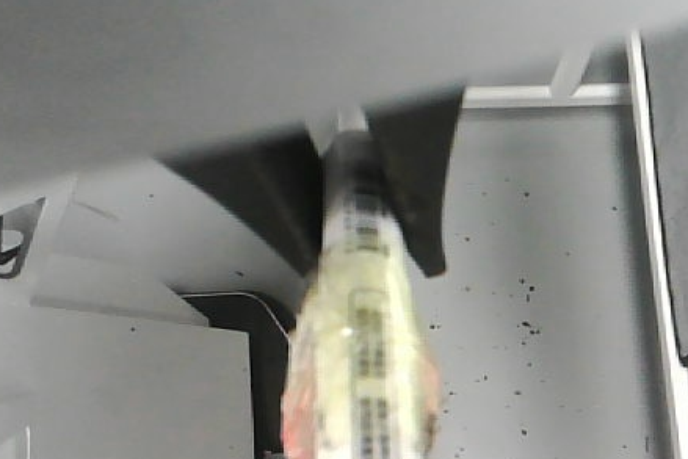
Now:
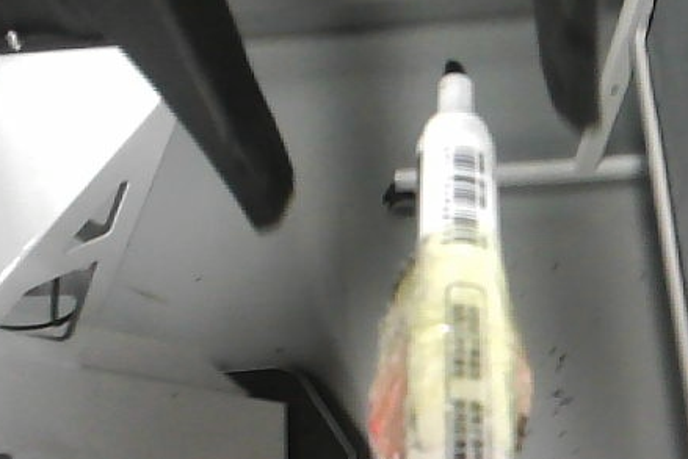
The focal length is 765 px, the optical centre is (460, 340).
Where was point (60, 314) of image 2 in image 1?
[5, 248]
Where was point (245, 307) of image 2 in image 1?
[204, 227]
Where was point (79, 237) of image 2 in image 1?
hidden
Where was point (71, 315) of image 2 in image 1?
[18, 250]
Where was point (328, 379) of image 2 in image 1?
[292, 305]
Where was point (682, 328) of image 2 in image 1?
[659, 272]
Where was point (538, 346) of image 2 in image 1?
[508, 277]
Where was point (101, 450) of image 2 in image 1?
[58, 392]
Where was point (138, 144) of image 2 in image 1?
hidden
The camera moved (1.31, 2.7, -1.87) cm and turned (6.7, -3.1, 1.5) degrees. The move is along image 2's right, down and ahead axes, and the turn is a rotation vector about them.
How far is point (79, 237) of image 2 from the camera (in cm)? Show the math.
Match in image 1: hidden, so can't triangulate
Depth ~ 49.0 cm
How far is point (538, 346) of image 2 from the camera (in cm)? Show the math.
Match in image 1: (508, 277)
Lens distortion: small
Without the rotation = (508, 277) rotated by (-6.7, 3.1, -1.5) degrees = (549, 365)
Disparity in y = 365 - 346 = 19 px
Pixels from centre = 365 - 340 = 25 px
Depth = (focal length * move down - pixels from centre * move ahead) / disparity = (765 * 2.7 - 25 * (-1.87)) / 19 = (2065.5 - (-46.75)) / 19 = 2112.25 / 19 = 111.2 cm
